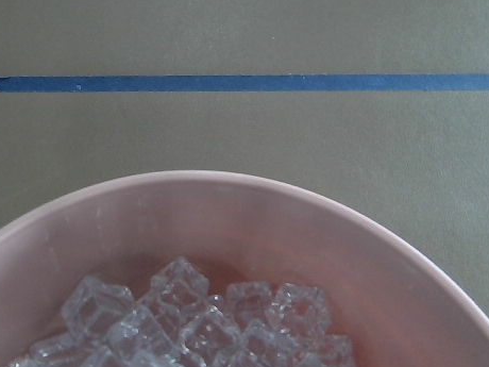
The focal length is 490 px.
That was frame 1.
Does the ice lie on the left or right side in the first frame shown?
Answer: Left
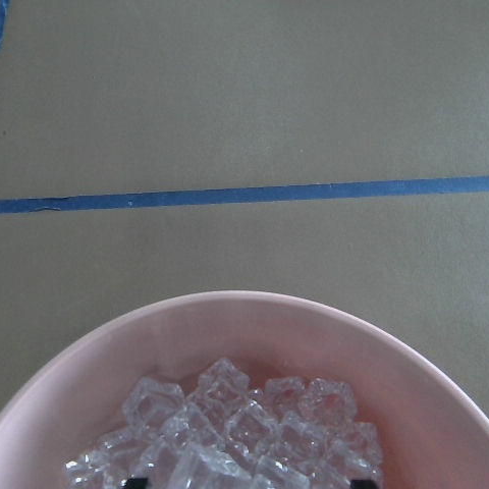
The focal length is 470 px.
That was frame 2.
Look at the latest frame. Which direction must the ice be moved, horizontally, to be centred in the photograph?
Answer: Left
